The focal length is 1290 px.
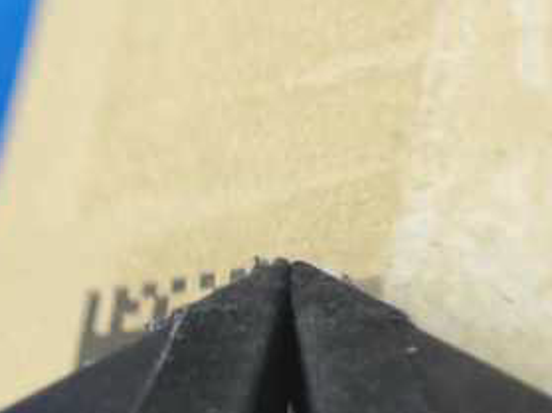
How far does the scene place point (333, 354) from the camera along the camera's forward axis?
4.67 inches

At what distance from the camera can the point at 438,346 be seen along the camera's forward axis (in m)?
0.122

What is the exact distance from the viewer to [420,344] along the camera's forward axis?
0.402ft

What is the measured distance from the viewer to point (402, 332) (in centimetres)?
12.7

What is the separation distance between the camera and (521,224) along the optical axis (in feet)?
0.509

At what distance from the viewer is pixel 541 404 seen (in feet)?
0.353

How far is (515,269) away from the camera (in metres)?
0.152

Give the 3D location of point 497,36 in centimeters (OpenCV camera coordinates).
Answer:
(2.9, -2.2, 17.0)

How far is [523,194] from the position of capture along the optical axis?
0.515ft

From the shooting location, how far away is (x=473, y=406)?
106 millimetres
